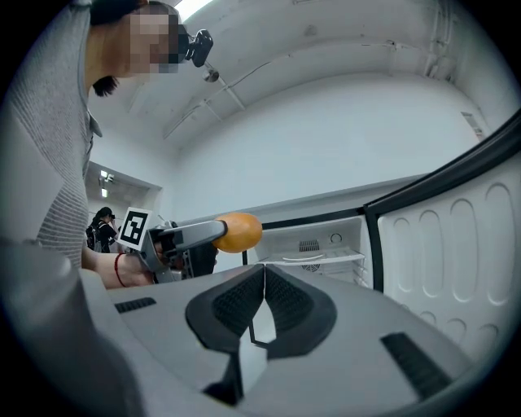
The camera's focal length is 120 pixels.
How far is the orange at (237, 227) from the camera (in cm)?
19.2
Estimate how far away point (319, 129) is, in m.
1.050
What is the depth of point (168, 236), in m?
0.155
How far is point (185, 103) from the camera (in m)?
1.559
